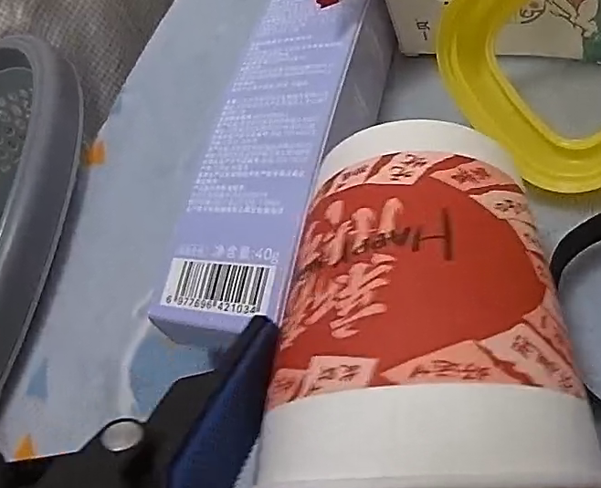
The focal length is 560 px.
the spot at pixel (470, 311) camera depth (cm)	9.0
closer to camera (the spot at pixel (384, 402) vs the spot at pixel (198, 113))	spot at pixel (384, 402)
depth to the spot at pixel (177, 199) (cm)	21.5
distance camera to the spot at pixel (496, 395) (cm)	8.1
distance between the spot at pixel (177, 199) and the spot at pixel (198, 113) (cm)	4.2
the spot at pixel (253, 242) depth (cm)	14.9
